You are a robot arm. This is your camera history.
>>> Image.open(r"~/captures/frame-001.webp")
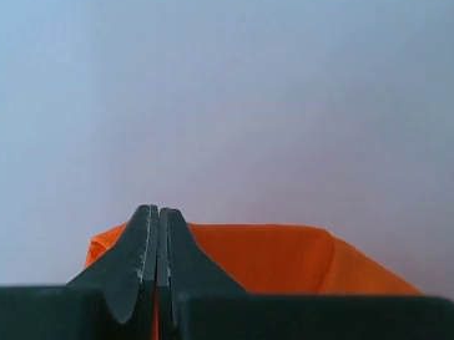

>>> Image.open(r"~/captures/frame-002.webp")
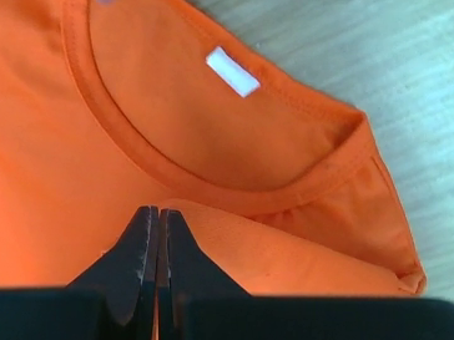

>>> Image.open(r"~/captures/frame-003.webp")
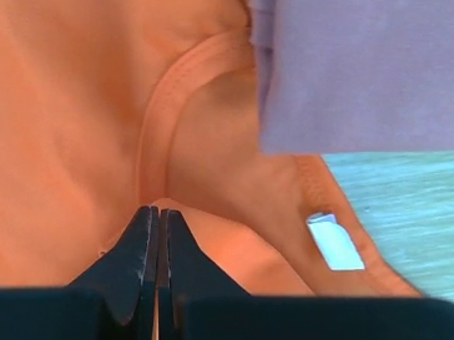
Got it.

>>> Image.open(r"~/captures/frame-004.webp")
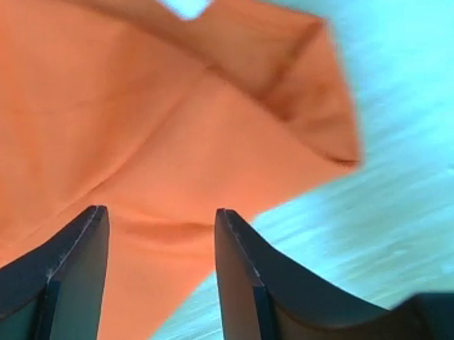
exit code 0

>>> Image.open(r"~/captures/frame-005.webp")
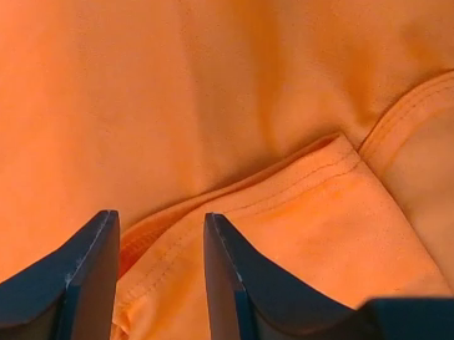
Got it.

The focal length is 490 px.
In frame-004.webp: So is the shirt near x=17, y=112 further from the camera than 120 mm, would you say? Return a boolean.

True

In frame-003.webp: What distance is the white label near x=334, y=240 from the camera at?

214 mm

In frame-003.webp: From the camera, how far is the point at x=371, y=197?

219 mm

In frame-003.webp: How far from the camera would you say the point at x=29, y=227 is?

204 mm

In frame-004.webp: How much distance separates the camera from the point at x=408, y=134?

241 mm

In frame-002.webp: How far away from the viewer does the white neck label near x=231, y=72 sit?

248 mm

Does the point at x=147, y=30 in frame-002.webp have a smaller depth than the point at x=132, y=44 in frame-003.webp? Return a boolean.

False

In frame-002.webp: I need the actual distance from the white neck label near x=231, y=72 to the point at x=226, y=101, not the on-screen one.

16 mm

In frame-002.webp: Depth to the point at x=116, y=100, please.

262 mm

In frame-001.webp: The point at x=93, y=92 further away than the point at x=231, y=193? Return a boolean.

False

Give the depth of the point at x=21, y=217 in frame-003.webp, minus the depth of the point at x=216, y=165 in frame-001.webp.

-241 mm

